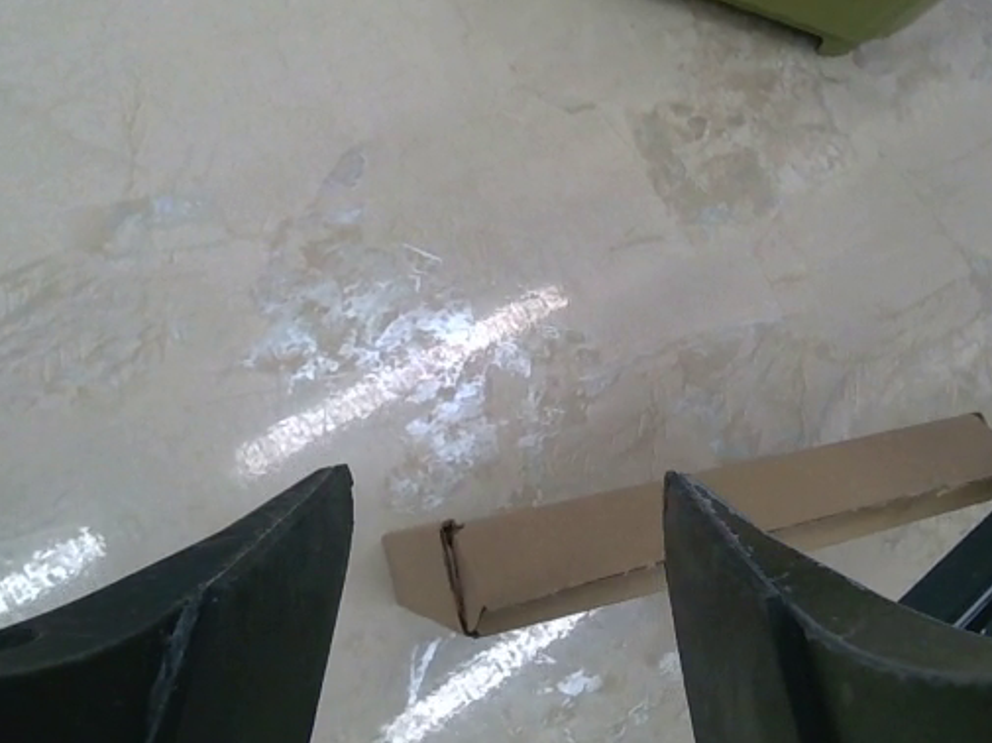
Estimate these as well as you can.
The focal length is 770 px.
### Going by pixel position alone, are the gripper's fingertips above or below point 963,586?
Above.

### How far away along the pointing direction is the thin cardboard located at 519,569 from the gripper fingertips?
1.3 cm.

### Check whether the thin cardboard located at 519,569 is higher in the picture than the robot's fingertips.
No.

